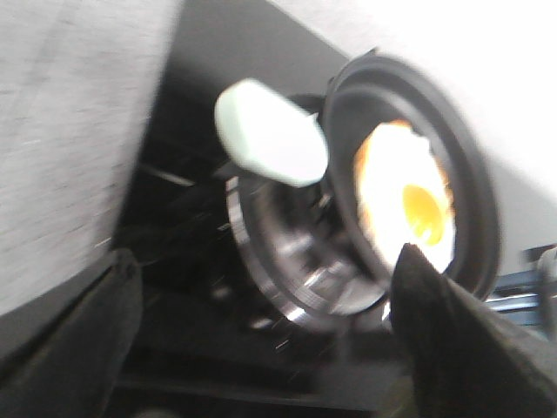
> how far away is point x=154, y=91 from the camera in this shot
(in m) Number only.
0.275
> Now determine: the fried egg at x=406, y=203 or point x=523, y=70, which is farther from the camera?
point x=523, y=70
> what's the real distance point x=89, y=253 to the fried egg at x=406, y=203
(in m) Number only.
0.188
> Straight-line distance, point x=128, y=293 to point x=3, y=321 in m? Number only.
0.028
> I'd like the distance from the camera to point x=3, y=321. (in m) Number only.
0.070
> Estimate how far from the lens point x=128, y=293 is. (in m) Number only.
0.096
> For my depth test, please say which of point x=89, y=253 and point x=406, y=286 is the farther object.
point x=89, y=253
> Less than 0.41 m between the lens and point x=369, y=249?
Yes.
